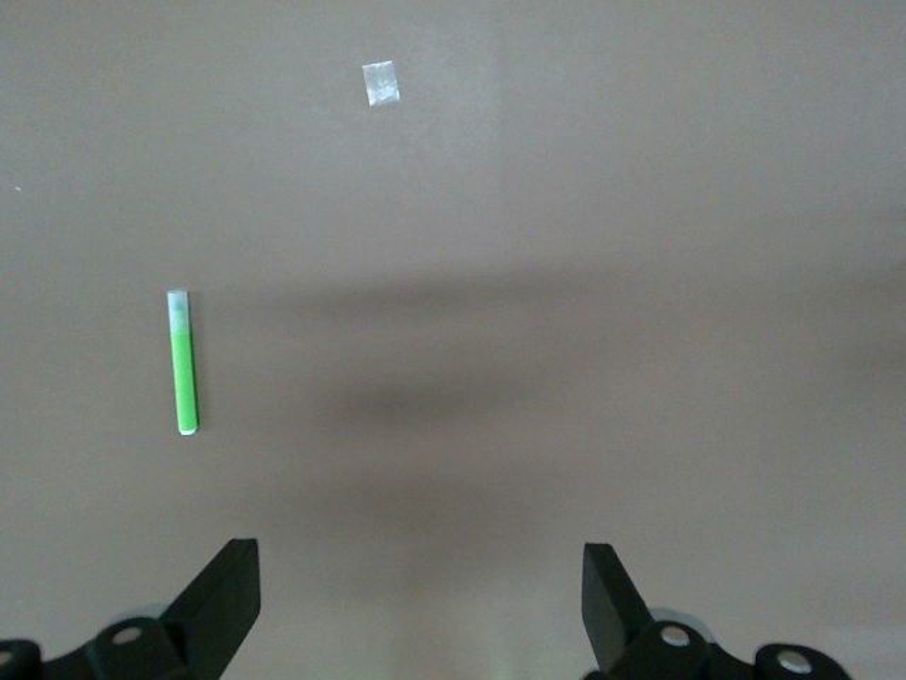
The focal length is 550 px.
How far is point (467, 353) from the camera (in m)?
0.49
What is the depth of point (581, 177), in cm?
45.5
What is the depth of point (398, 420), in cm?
51.0
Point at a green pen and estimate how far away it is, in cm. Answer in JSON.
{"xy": [177, 298], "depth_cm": 46.7}
